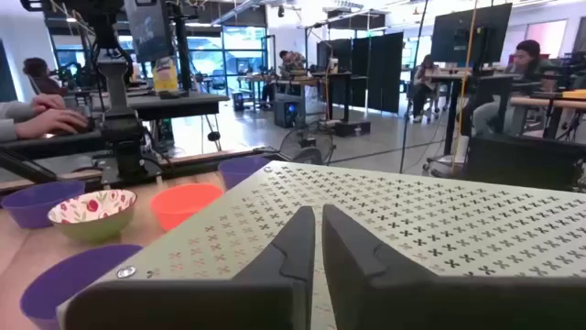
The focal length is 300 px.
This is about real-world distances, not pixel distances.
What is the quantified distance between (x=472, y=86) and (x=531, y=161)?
0.784 metres

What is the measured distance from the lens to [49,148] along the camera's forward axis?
0.825m

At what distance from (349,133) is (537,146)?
7.141 feet

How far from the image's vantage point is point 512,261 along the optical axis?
0.530 feet

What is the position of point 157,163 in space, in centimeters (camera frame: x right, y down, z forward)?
(-32.1, -0.6, 71.4)

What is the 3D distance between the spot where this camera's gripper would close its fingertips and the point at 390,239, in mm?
96

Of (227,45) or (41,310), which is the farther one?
(227,45)

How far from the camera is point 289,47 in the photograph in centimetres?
471.2

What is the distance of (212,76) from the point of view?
4.695 meters

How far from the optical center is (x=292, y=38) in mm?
4673

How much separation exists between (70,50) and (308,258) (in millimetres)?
5040

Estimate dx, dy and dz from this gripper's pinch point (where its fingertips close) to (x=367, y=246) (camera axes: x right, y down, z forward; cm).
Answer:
(0.9, 0.1, -3.6)

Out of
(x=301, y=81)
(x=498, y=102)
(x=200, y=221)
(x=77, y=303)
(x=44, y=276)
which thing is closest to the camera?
(x=77, y=303)

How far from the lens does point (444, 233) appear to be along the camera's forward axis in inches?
7.54

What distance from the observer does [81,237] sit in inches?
17.44

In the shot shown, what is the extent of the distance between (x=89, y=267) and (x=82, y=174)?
0.428 metres

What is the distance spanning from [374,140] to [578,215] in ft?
12.320

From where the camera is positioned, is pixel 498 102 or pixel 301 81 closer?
pixel 498 102

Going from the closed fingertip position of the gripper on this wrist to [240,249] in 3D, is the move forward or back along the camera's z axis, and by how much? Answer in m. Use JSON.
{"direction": "forward", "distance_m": 0.067}

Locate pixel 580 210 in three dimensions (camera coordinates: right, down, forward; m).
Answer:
(0.210, 0.032, 0.213)

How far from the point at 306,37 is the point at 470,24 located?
2600mm

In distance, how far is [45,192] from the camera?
21.80 inches

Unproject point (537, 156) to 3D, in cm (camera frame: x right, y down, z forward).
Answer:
(172.4, -7.0, 205.8)

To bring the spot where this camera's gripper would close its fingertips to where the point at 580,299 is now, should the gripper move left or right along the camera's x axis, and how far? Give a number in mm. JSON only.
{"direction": "right", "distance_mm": 24}

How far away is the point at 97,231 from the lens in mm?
441

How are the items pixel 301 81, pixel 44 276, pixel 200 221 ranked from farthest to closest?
pixel 301 81 > pixel 44 276 > pixel 200 221

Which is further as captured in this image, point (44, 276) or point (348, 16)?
point (348, 16)
